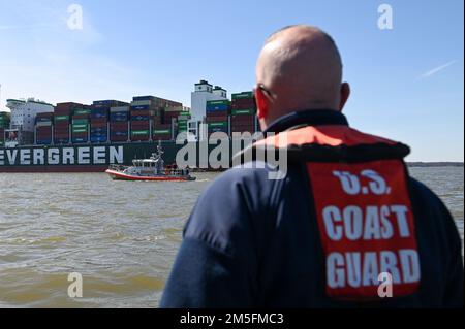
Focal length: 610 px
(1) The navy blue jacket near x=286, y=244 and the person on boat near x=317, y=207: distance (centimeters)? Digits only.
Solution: 9.0
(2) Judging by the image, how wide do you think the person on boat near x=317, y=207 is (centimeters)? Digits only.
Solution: 52.7
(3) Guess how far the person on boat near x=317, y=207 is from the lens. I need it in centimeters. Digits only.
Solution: 113.4
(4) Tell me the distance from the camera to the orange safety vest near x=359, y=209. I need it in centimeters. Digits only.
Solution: 114.6
